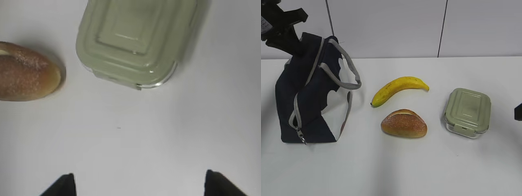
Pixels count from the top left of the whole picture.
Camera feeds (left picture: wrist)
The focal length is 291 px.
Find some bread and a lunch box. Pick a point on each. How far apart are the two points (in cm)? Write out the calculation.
Bread: at (10, 71), depth ≈ 29.9 cm
Lunch box: at (135, 39), depth ≈ 25.8 cm
Offset in the image plane ≈ 13.0 cm
Depth offset = 29.9 − 25.8 = 4.1 cm
Distance = √(offset in the image plane² + depth offset²) = √(13.0² + 4.1²) = 13.6 cm
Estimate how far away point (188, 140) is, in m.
0.299
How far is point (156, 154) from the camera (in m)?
0.308
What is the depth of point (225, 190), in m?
0.100
